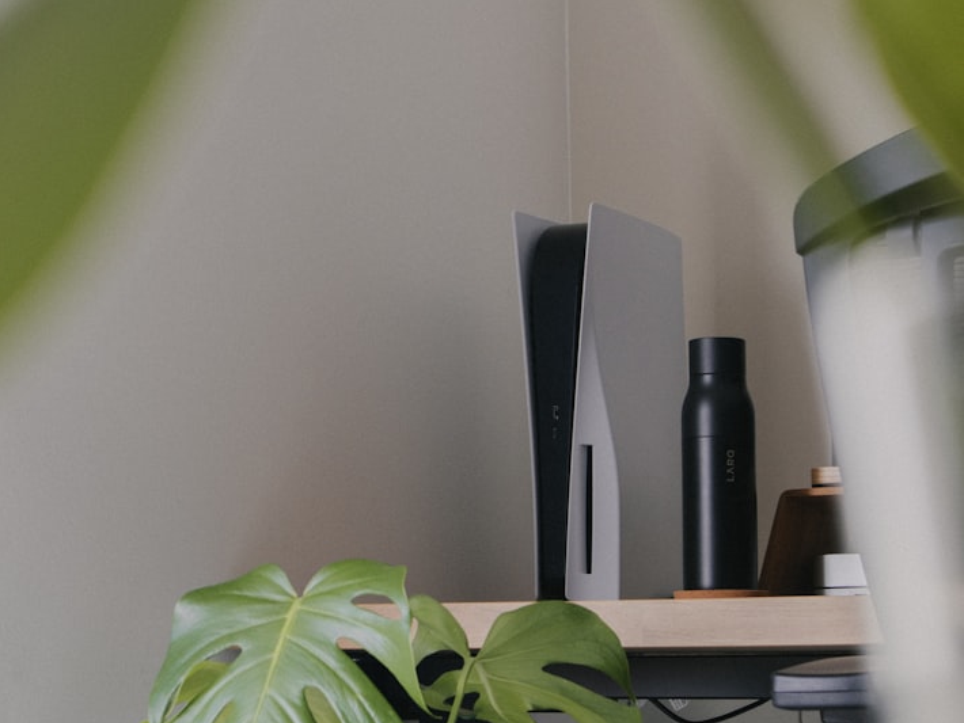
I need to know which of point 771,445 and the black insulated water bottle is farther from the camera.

point 771,445

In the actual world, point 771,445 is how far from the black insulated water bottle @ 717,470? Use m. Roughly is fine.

0.5

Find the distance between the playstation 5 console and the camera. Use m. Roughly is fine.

2.1

